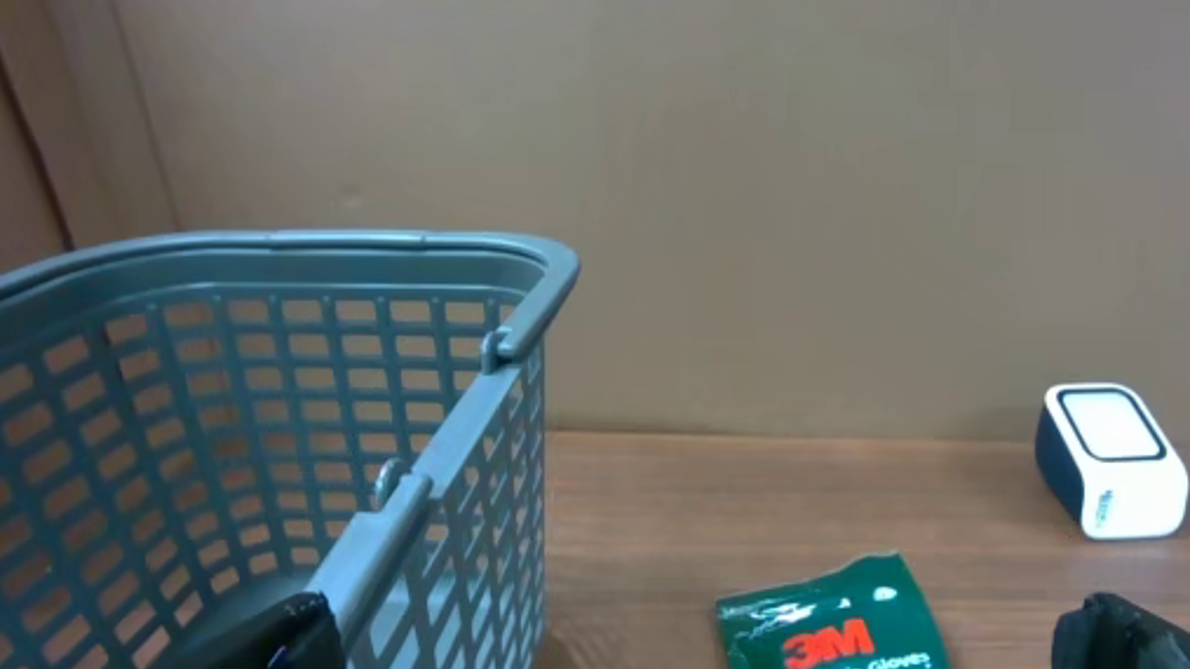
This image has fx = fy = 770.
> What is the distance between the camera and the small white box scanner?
Approx. 62.4 cm
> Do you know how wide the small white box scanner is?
Approx. 10.1 cm
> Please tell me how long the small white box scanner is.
Approx. 14.5 cm
